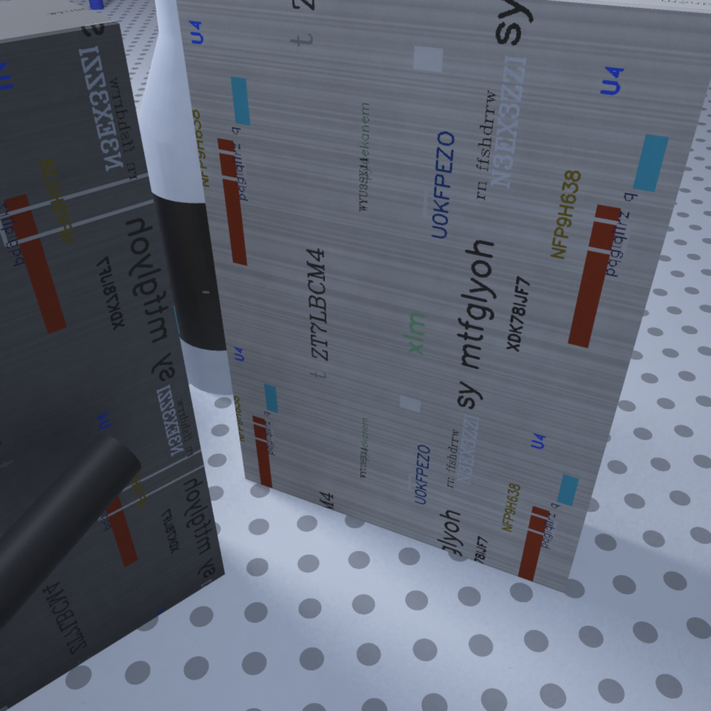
Operator: camera to pixel column 331, row 291 distance pls
(A) 13 in (B) 39 in (C) 23 in (D) 68 in
Robot: A
Operator: What's the z-distance of pixel column 198, row 594 from the camera?
(A) 6 in (B) 25 in (C) 9 in (D) 15 in
Robot: D
Operator: Estimate depth: pixel column 21, row 707.
(A) 22 in (B) 35 in (C) 8 in (D) 13 in
Robot: D
Operator: What distance separates pixel column 221, row 13 from the camera?
(A) 6 in (B) 42 in (C) 11 in (D) 22 in
Robot: C
Operator: Can you tell how far pixel column 30, row 316 is from the camera?
(A) 31 in (B) 18 in (C) 55 in (D) 10 in
Robot: D
Operator: Need the farther of pixel column 28, row 343 and pixel column 339, row 425 from the camera.
(A) pixel column 28, row 343 (B) pixel column 339, row 425
Robot: B
Operator: Could you work out the distance between pixel column 30, row 316 and pixel column 21, row 707?
(A) 8 in (B) 5 in
Robot: A
